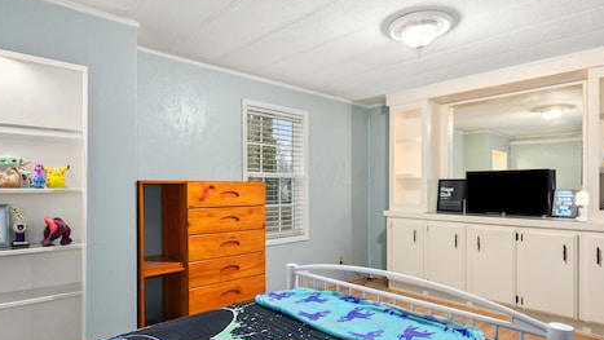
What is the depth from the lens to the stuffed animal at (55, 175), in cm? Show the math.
Edge pixels: (43, 168), (69, 168)
Physical size parallel to the image plane: about 15.7 cm
Size in the image = 69 - 43 = 26 px
Focal length: about 390 px
Distance = focal length * physical size / size in the image = 390 * 15.7 / 26 = 235.5 cm
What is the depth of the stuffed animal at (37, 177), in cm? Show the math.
Edge pixels: (38, 163), (38, 188)
Physical size parallel to the image plane: about 14.8 cm
Size in the image = 188 - 163 = 25 px
Distance = focal length * physical size / size in the image = 390 * 14.8 / 25 = 230.9 cm
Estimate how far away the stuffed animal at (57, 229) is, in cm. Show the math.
Edge pixels: (43, 231), (71, 231)
Physical size parallel to the image plane: about 16.8 cm
Size in the image = 71 - 43 = 28 px
Distance = focal length * physical size / size in the image = 390 * 16.8 / 28 = 234.0 cm
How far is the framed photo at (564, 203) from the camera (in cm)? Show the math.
Edge pixels: (564, 189), (564, 218)
Physical size parallel to the image plane: about 26.4 cm
Size in the image = 218 - 189 = 29 px
Distance = focal length * physical size / size in the image = 390 * 26.4 / 29 = 355.0 cm
